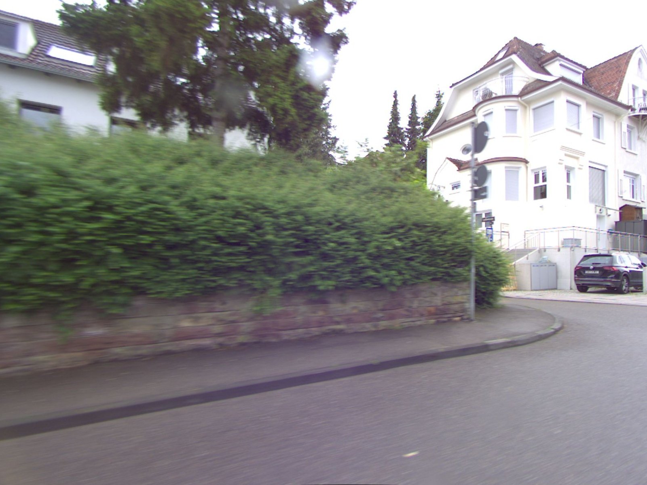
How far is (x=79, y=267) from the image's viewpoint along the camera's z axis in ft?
15.7

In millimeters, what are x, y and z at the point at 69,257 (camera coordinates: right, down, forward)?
(-2966, 168, 4892)

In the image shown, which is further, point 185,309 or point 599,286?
point 599,286

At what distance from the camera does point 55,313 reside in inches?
187

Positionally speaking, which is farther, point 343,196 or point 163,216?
point 343,196

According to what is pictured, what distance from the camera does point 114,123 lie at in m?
5.94

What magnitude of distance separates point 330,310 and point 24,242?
393 cm

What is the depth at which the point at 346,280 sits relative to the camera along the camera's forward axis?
21.0ft

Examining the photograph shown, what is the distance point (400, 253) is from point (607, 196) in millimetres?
23742

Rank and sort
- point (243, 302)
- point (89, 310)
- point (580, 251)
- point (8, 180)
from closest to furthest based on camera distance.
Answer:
1. point (8, 180)
2. point (89, 310)
3. point (243, 302)
4. point (580, 251)

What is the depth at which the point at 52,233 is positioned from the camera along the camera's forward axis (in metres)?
4.62

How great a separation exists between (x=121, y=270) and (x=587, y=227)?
24998 mm

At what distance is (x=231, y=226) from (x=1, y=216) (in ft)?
7.82

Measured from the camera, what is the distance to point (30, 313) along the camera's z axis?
4.72m

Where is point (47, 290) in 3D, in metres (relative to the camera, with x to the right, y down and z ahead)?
(-3.08, 0.52, 4.69)

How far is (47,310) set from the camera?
4781 mm

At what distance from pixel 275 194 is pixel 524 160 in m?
21.4

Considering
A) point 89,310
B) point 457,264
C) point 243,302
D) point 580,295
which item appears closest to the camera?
point 89,310

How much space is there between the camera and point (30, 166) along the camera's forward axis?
4.58 meters

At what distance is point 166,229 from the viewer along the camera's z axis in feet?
17.2

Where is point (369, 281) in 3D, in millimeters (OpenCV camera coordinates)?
(778, 632, 6638)

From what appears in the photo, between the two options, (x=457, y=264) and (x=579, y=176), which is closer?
(x=457, y=264)

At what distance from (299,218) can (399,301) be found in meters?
2.38
